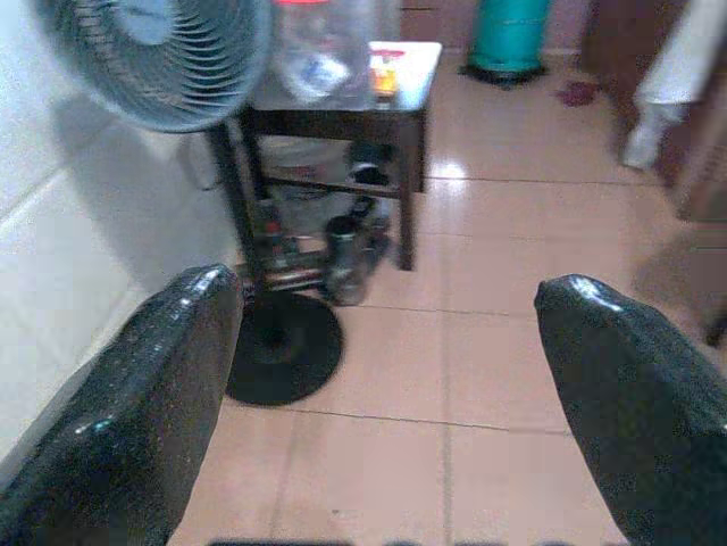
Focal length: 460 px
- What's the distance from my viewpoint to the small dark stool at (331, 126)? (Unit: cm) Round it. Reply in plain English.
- Depth: 88 cm.
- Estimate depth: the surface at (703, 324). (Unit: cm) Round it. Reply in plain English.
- The camera is 93 cm from the surface at (703, 324).
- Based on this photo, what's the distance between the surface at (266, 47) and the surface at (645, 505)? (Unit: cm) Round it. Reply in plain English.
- They're about 51 cm apart.
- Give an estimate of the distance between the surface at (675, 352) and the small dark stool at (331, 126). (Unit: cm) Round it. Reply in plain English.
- Estimated: 87 cm.
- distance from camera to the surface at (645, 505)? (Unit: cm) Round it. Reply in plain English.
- The surface at (645, 505) sits about 7 cm away.
